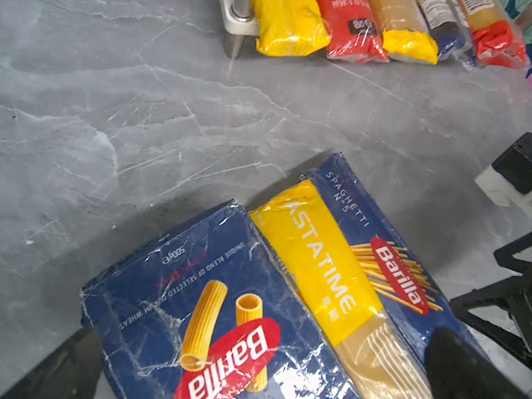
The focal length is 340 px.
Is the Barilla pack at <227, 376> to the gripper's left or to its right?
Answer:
Pretty sure it's left.
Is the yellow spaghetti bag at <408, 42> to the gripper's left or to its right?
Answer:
Pretty sure it's right.
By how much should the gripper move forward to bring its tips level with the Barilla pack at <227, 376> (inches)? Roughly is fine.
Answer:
Around 3in to go.
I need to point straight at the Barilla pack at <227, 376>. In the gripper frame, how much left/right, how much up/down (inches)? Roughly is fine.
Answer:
Move 1in to the left and 6in down.
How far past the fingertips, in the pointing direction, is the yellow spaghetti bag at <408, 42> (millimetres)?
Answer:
380mm in the pointing direction.
